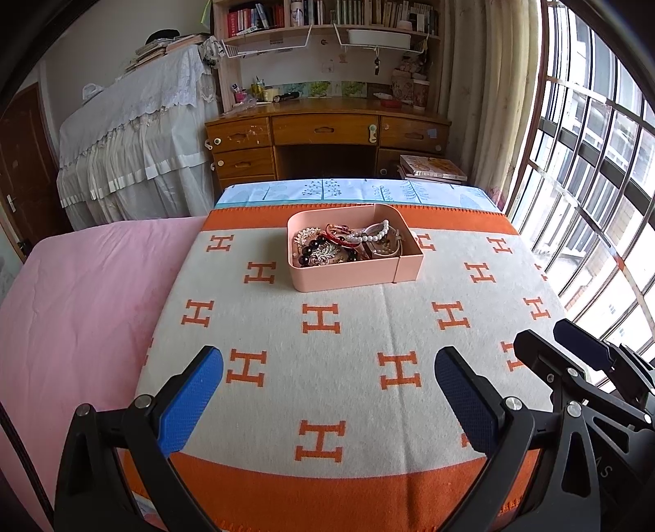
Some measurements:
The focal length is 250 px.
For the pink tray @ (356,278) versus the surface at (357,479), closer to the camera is the surface at (357,479).
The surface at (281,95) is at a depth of 1.157 m.
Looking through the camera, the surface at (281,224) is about 0.443 m away.
